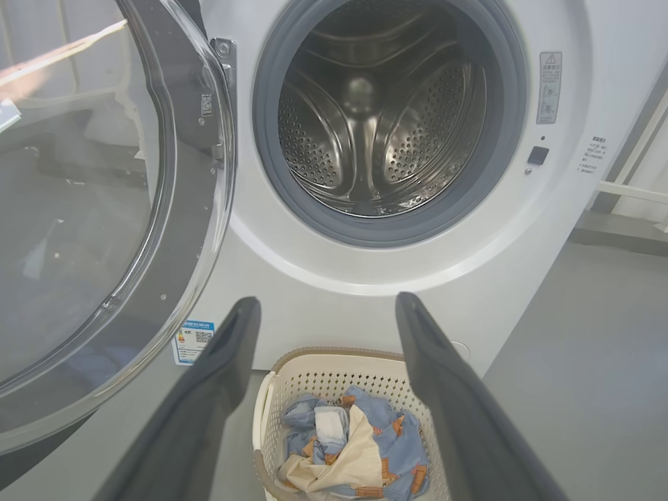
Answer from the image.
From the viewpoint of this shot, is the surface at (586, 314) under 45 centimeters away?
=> no
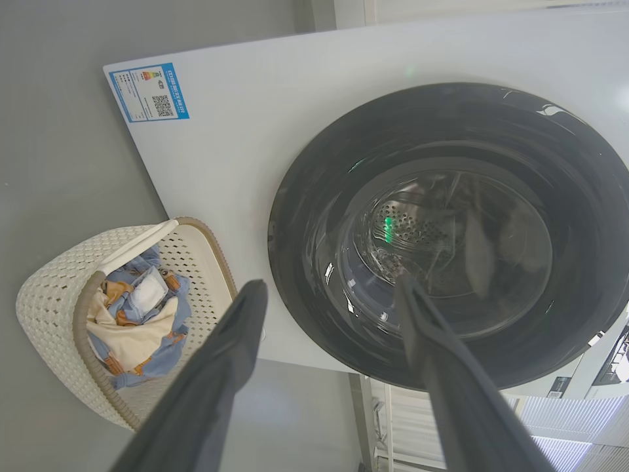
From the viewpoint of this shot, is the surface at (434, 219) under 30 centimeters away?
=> no
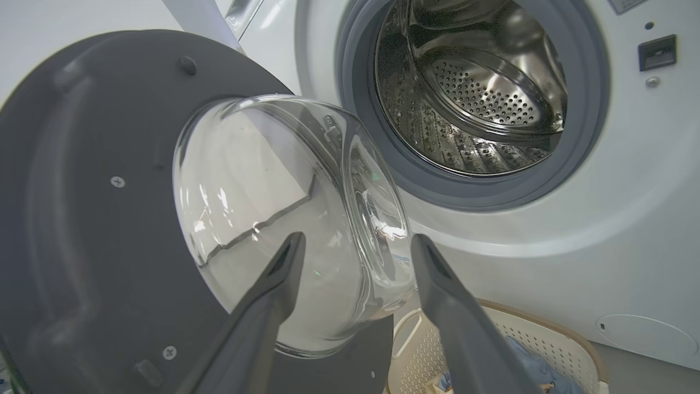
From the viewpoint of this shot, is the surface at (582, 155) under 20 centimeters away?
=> no
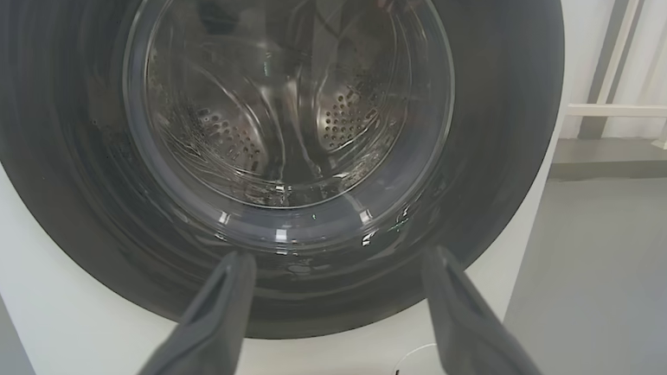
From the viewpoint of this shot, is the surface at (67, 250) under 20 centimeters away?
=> no
